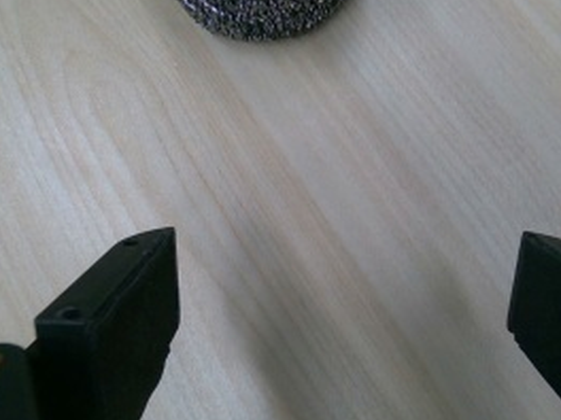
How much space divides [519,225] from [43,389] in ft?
0.371

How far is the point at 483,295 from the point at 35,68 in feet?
0.486

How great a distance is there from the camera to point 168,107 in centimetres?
13.9

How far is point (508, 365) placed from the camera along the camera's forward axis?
0.115 meters

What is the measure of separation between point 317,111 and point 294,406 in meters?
0.081

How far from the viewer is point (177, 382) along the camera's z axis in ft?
0.413

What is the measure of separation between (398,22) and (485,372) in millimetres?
100

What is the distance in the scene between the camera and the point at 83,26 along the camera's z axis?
0.482ft

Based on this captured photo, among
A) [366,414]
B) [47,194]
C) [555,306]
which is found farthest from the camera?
[47,194]

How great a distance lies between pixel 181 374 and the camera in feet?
0.414

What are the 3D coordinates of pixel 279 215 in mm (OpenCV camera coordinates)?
(0, 2, 129)

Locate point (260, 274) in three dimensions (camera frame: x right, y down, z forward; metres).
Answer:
(-0.005, 0.018, 0.127)

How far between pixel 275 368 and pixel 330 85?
80 millimetres

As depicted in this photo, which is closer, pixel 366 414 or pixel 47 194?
pixel 366 414

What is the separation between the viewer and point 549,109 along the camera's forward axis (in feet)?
0.405

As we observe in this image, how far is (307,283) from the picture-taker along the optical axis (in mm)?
125

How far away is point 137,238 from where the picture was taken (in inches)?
3.47

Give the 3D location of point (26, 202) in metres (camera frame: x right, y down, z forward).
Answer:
(-0.075, -0.002, 0.140)

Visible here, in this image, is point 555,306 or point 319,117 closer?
point 555,306

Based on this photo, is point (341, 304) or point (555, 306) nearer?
point (555, 306)

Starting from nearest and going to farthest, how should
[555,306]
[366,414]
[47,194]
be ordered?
1. [555,306]
2. [366,414]
3. [47,194]

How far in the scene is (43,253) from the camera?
0.450 ft

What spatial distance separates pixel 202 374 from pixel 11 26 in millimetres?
124
